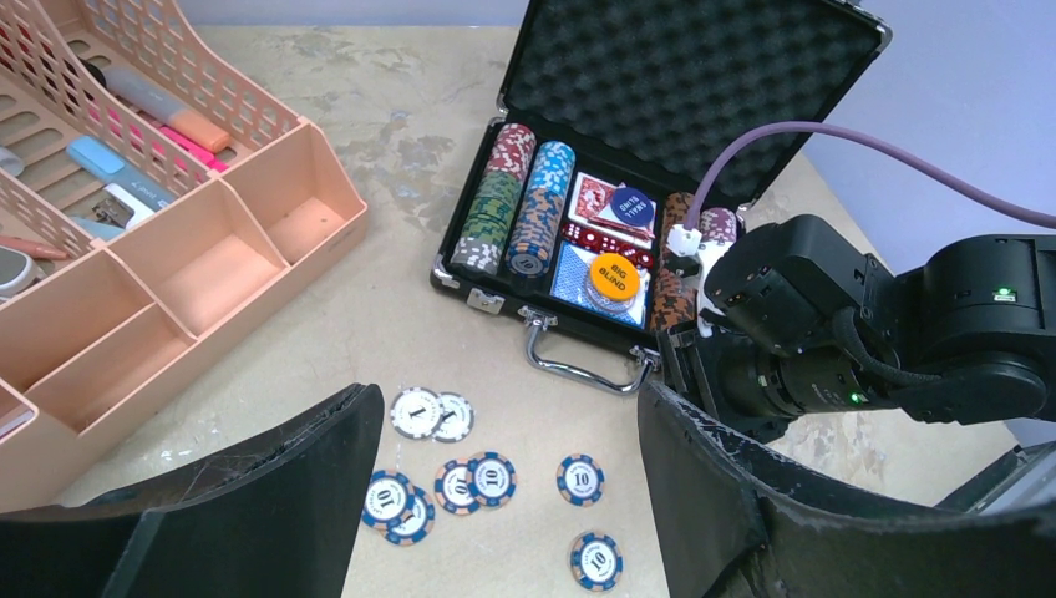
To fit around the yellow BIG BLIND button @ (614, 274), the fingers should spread 4.9 centimetres.
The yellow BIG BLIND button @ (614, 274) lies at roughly 48.8 centimetres from the camera.
